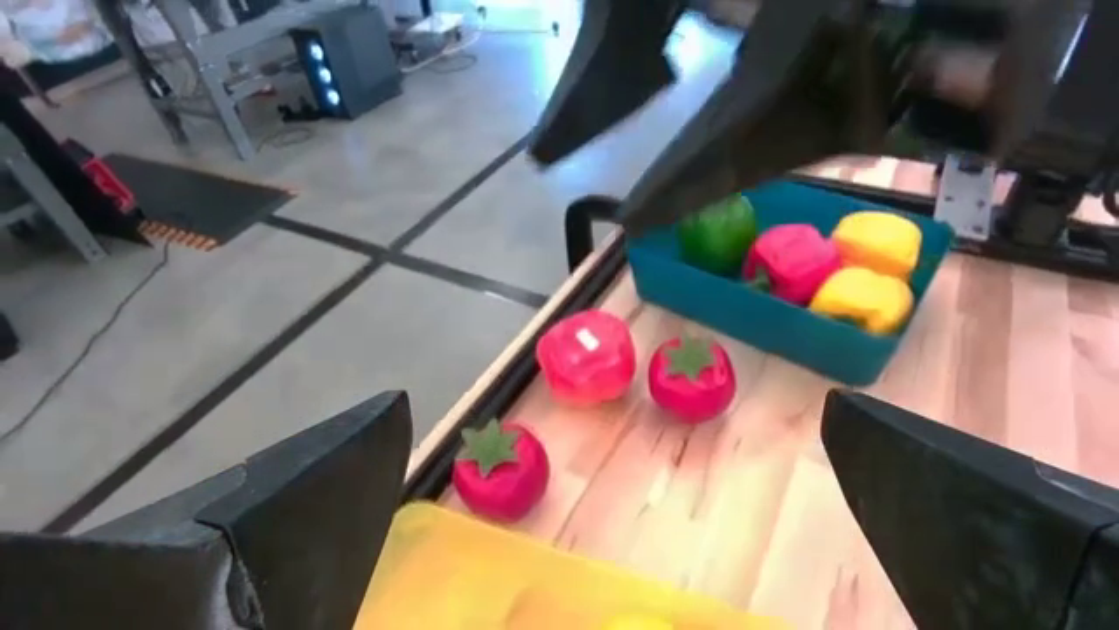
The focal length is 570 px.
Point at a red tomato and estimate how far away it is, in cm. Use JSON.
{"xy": [689, 366], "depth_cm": 42.4}
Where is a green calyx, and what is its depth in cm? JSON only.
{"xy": [492, 443], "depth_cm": 38.7}
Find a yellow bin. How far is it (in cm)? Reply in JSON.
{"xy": [467, 576], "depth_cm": 37.7}
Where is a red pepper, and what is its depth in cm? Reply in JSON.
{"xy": [794, 259], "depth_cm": 49.7}
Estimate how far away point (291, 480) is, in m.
0.070
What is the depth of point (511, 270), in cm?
202.6
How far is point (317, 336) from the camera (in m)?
1.864
